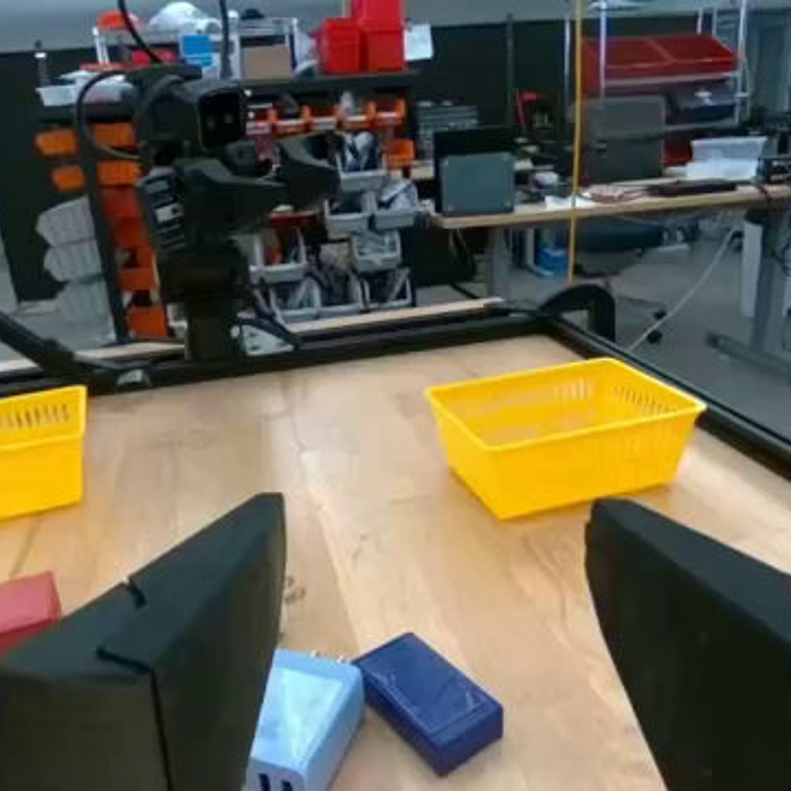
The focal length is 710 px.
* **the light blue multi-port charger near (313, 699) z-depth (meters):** 0.280
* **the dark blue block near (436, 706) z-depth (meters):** 0.284
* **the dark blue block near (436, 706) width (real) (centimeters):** 3.5
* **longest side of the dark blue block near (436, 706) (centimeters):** 5.8
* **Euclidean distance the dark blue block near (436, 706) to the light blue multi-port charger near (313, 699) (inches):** 1.9
